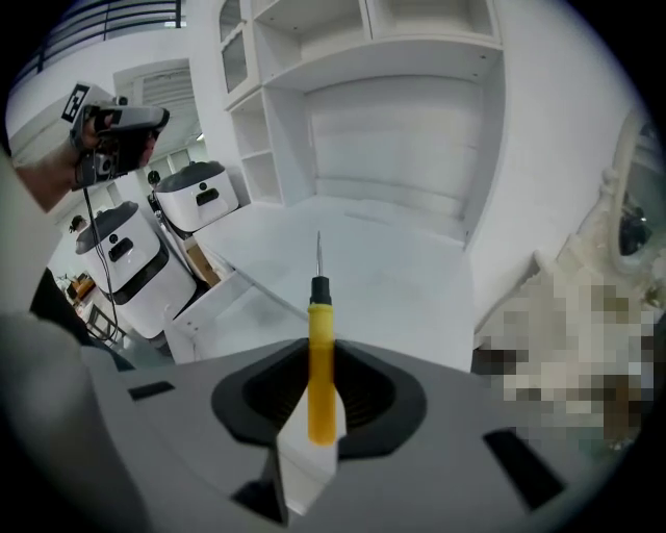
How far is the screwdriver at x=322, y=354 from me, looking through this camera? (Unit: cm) 10.4 cm
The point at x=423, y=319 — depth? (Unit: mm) 247 mm
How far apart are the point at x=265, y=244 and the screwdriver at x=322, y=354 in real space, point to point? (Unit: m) 0.426 m
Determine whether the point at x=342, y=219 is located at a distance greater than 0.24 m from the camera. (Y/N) Y
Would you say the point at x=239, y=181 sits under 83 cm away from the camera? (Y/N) N
